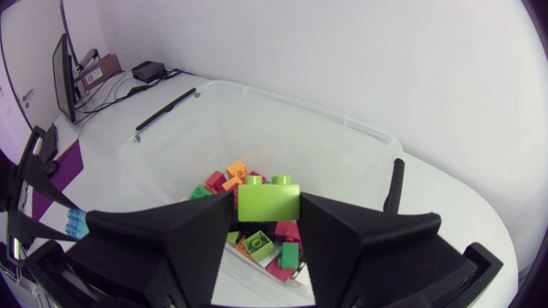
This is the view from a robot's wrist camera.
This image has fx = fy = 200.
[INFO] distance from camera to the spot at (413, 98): 32.2 cm.
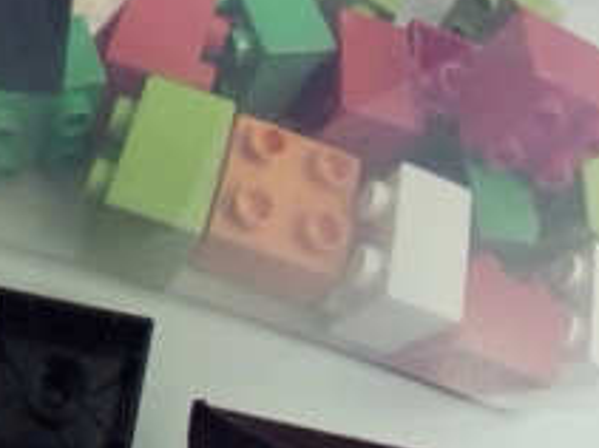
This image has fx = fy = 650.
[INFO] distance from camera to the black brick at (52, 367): 10.9 cm.
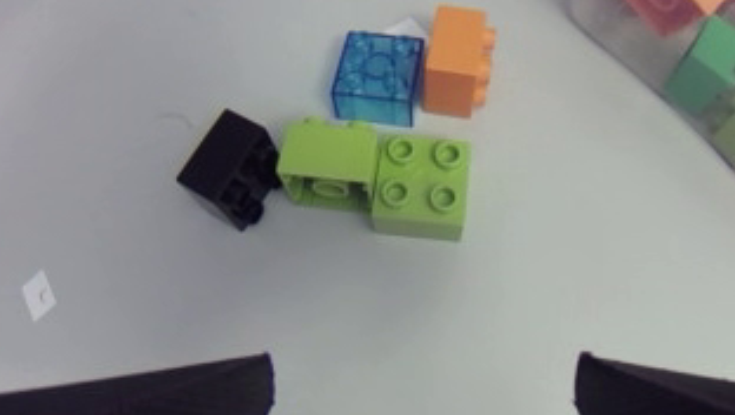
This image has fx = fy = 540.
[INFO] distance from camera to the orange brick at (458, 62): 18.5 cm.
